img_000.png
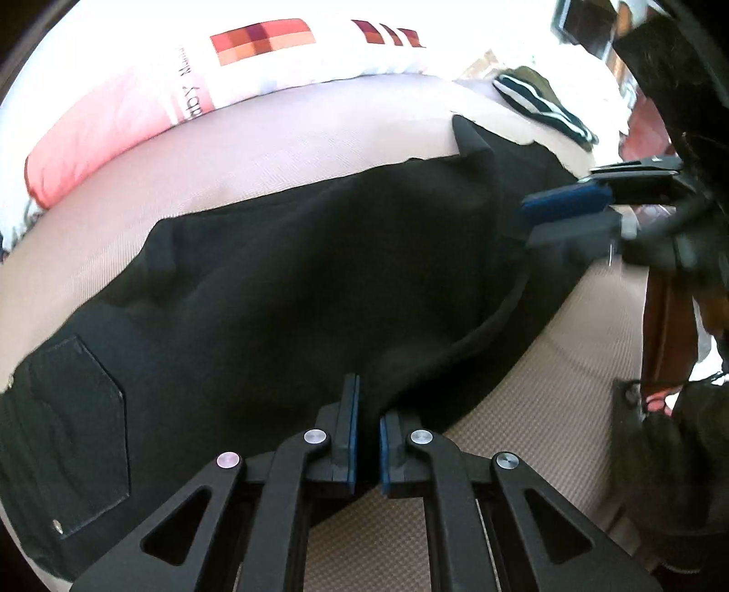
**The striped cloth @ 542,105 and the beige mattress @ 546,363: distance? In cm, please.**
82.8

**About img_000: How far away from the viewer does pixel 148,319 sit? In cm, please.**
13.9

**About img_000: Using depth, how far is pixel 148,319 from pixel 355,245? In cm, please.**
14.1

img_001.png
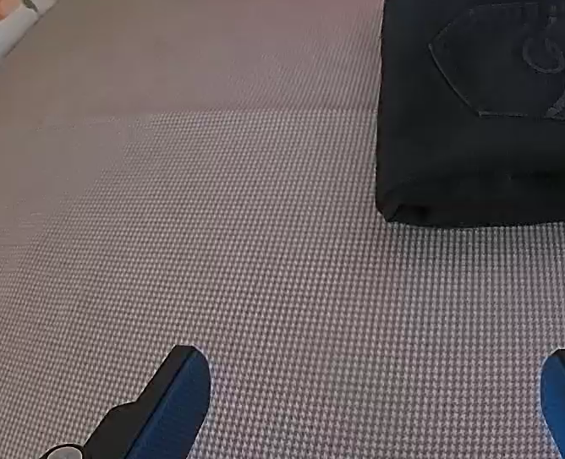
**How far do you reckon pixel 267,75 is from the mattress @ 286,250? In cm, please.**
15.3

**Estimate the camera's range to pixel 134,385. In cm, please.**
23.4

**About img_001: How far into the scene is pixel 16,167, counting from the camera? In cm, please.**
36.4

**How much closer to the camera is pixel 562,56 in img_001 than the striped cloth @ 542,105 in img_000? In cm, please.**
26.2

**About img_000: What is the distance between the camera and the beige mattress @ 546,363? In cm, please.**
15.3

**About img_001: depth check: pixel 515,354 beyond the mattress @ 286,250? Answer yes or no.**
No

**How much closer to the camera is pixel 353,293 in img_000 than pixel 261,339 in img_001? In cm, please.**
7.8

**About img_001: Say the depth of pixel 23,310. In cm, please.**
27.8

